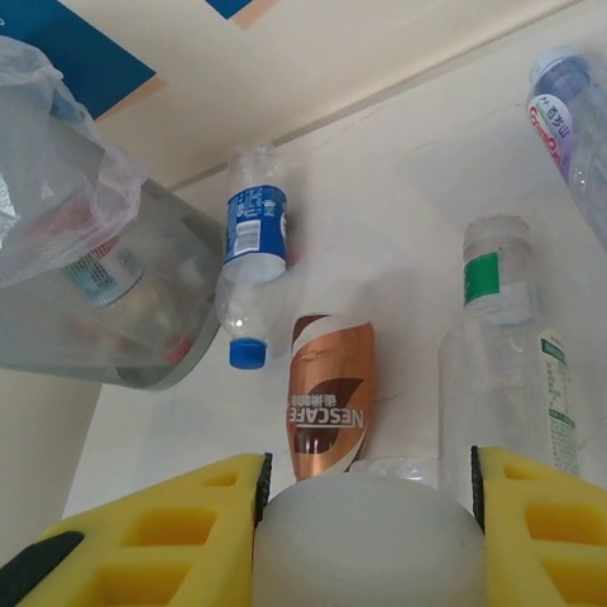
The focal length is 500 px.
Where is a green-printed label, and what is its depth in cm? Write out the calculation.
Pixel: (483, 268)
Opposite edges: (464, 278), (498, 278)
Span in pixels = 498 - 464 = 34 px
Physical span ≈ 2.0 cm
Depth = focal length · physical span / span in pixels = 500 · 2.0 / 34 = 29.4 cm
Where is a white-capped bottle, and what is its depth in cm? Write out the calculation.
Pixel: (503, 359)
Opposite edges: (440, 364), (565, 358)
Span in pixels = √((565 - 440)² + (364 - 358)²) = 125 px
Physical span ≈ 6.2 cm
Depth = focal length · physical span / span in pixels = 500 · 6.2 / 125 = 24.8 cm
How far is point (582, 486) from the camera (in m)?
0.075
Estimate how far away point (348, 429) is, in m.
0.315
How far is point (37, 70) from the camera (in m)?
0.376
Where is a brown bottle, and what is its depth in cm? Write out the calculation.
Pixel: (331, 380)
Opposite edges: (288, 395), (373, 401)
Span in pixels = √((373 - 288)² + (401 - 395)²) = 85 px
Physical span ≈ 5.6 cm
Depth = focal length · physical span / span in pixels = 500 · 5.6 / 85 = 32.9 cm
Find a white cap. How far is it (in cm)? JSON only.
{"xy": [559, 53], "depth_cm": 30.4}
